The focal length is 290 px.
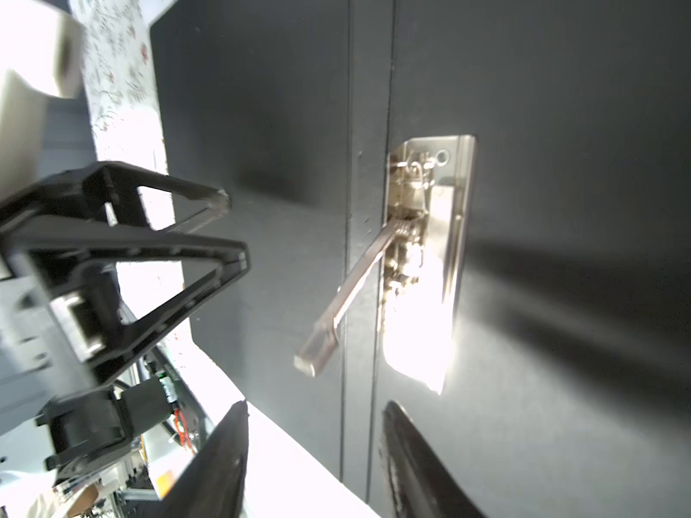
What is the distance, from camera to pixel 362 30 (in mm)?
122

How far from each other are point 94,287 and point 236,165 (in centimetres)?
11.9

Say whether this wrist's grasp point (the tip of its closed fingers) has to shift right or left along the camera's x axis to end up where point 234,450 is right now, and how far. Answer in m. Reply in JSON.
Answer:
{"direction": "left", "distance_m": 0.019}

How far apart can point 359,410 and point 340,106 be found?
0.155 meters

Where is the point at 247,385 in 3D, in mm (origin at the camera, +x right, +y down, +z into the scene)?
(-91, 109, 261)

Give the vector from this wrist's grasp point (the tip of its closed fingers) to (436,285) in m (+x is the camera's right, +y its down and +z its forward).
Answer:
(0.048, -0.038, 0.032)

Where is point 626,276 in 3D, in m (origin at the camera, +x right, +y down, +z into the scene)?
(0.079, 0.004, 0.091)

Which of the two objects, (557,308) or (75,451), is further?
(75,451)

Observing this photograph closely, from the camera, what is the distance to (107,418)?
33.6cm

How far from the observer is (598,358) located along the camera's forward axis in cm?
9.9

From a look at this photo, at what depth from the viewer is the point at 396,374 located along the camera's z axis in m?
0.150

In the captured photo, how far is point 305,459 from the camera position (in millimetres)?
227

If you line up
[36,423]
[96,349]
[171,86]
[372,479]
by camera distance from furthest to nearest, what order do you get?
[36,423], [171,86], [372,479], [96,349]

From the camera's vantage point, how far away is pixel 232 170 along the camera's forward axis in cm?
20.3

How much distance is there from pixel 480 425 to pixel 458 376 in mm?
20

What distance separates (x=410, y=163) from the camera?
0.400ft

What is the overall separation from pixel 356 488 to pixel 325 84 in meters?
0.225

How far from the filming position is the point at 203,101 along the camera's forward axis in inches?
8.16

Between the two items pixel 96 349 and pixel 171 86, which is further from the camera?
pixel 171 86

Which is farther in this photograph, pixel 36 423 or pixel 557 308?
pixel 36 423

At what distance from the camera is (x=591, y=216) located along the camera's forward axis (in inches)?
3.63

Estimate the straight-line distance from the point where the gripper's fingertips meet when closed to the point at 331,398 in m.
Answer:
0.098

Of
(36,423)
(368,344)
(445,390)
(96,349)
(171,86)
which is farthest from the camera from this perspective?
(36,423)

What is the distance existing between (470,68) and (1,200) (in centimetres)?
19.4

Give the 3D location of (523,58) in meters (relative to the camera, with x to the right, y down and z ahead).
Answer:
(0.053, -0.057, 0.093)

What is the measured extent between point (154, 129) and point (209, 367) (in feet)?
0.812

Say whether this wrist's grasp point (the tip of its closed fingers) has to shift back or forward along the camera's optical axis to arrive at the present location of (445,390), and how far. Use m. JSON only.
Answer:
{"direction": "forward", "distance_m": 0.039}
